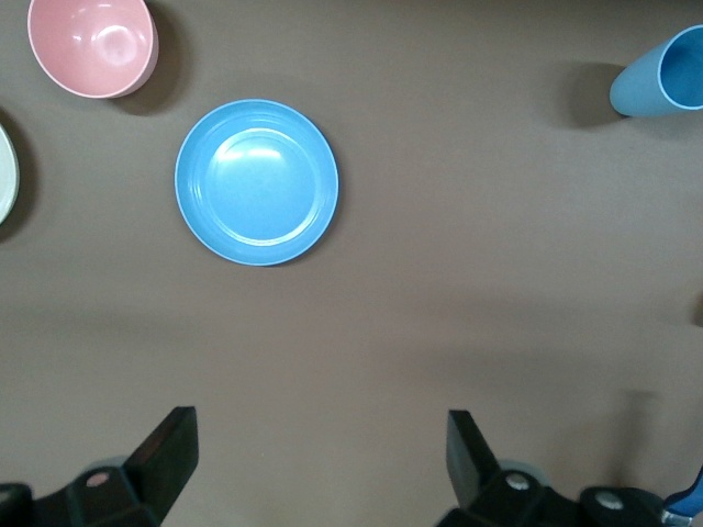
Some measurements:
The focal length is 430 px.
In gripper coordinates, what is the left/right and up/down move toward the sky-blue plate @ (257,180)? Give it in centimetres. It's 10.6 centimetres left and 12.2 centimetres up.
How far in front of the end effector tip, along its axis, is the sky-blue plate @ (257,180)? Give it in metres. About 0.384 metres along the axis.
